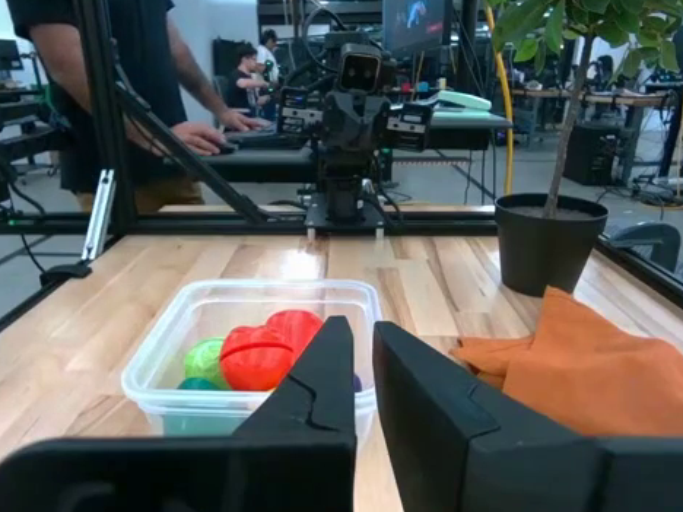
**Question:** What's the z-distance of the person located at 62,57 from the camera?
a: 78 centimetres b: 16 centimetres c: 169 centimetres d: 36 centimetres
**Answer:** a

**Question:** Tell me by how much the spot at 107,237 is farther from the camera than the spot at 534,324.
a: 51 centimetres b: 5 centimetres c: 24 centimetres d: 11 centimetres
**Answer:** c

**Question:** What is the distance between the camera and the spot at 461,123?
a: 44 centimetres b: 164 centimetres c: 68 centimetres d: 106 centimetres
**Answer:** d

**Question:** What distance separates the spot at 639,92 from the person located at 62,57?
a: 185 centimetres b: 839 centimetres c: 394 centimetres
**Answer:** c

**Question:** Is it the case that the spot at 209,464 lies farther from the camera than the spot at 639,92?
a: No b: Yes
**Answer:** a

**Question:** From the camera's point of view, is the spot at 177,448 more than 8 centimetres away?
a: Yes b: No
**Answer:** b

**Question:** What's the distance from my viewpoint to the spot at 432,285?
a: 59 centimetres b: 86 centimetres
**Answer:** a

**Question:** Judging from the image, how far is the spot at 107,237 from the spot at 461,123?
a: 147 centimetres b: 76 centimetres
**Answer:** b

